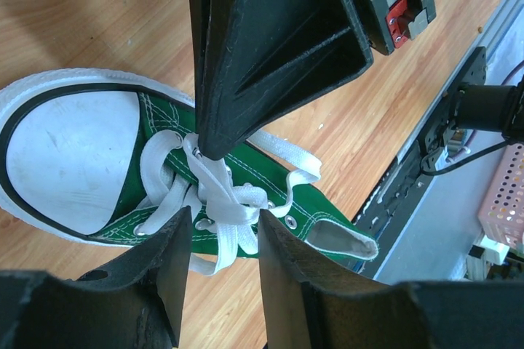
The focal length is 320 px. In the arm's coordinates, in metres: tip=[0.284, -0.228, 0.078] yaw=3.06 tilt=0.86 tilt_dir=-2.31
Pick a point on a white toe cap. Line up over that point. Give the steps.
White toe cap: pixel (70, 160)
Where the gripper would land: (212, 208)
Offset right in the image: about -0.060 m
Offset up in the image: about 0.027 m
Image right, in the arm's axes = (cos(yaw), sin(yaw)) = (cos(3.06), sin(3.06)) = (-0.997, 0.082)
Image up, in the arm's axes = (-sin(yaw), cos(yaw)) = (-0.082, -0.997)
Move = offset right * image right + offset up * image up = -0.060 * (-0.997, 0.082) + 0.027 * (-0.082, -0.997) = (0.058, -0.032) m
Goal = tip + move = (0.284, -0.228) + (0.058, -0.032) = (0.342, -0.260) m
Length of the move = sqrt(0.058^2 + (-0.032)^2) = 0.066 m
Lined up already (within 0.02 m)? 0.066 >= 0.02, so no
